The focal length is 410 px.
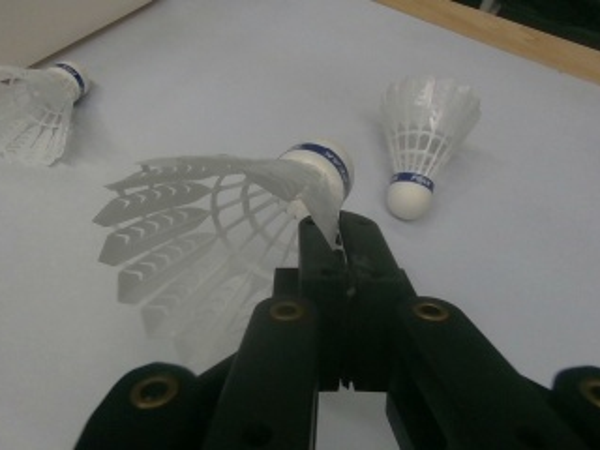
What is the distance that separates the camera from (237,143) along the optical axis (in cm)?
28.6

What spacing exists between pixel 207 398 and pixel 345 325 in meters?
0.030

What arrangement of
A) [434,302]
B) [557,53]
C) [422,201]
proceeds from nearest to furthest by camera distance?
1. [434,302]
2. [422,201]
3. [557,53]

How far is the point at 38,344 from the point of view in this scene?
200 mm

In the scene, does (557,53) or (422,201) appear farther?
(557,53)

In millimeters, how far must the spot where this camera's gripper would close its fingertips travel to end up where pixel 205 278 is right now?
57

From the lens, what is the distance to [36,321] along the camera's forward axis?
206 millimetres

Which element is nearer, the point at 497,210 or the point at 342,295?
the point at 342,295

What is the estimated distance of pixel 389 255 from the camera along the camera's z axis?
3.53 inches

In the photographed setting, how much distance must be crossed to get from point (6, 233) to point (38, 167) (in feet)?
0.164

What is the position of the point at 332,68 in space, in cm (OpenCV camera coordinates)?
(2.7, -13.0, 33.8)

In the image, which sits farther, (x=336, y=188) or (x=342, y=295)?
(x=336, y=188)

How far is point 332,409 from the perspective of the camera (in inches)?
7.74

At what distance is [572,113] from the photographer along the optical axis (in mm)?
326

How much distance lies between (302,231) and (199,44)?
295 mm

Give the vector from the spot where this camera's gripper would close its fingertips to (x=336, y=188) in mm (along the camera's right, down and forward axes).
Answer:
(5, -19, 25)

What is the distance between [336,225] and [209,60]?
266 mm

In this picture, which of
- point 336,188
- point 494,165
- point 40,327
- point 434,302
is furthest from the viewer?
point 494,165

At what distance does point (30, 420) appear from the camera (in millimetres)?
181

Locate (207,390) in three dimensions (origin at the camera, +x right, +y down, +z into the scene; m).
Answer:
(-0.014, 0.025, 0.061)

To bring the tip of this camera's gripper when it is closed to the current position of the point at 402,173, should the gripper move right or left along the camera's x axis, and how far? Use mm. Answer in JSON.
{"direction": "right", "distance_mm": 53}

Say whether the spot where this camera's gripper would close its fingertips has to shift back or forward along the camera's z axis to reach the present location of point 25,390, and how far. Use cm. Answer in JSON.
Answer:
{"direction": "forward", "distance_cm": 7.5}

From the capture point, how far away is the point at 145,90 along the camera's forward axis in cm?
30.7

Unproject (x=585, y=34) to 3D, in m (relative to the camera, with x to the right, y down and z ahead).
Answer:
(1.101, -0.733, 1.574)

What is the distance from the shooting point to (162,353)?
204 mm

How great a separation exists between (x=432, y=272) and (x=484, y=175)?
0.092 meters

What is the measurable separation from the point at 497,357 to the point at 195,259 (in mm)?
113
